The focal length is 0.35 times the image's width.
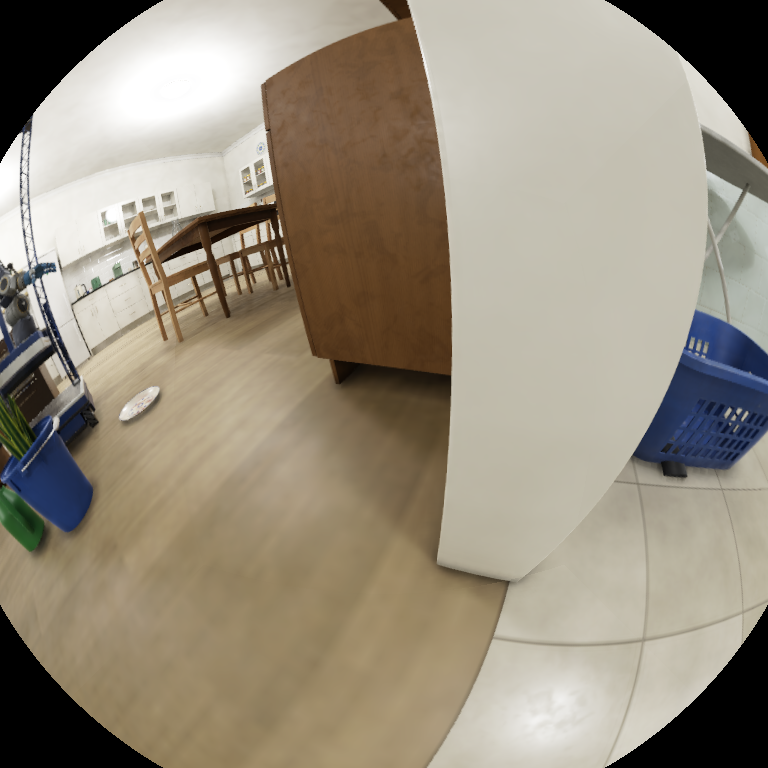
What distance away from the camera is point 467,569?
0.947 ft

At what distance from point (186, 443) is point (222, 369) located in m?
0.43

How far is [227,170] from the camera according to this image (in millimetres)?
3792

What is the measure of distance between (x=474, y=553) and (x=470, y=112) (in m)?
0.36

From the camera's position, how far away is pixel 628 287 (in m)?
0.07

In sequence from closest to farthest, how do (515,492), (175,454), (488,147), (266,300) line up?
(488,147)
(515,492)
(175,454)
(266,300)

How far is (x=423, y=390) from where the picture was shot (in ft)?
2.19

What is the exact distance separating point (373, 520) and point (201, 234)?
6.257 feet

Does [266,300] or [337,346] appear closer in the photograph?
[337,346]

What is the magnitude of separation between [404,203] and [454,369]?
1.334 feet

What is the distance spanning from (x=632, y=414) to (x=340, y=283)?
0.56m

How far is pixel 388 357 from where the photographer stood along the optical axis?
2.002 feet

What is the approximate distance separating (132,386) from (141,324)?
337.1 centimetres

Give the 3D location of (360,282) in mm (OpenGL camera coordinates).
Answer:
(-49, 212, -528)

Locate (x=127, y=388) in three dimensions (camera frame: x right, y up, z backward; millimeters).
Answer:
(-1410, -25, -986)

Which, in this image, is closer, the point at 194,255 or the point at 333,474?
the point at 333,474

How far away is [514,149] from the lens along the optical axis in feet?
0.21

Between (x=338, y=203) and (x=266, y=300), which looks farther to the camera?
(x=266, y=300)

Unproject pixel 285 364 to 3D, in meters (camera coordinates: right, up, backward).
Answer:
(-0.344, 0.068, -0.888)

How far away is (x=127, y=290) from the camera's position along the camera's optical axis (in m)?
2.57

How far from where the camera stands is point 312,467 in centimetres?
50.2

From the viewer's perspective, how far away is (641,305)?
0.236ft

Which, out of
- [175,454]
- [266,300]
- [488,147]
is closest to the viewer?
[488,147]
